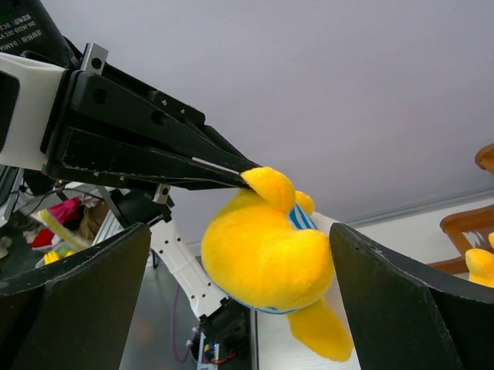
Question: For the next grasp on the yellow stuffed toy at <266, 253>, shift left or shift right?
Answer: Right.

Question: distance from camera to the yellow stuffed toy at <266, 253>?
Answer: About 6.3 in.

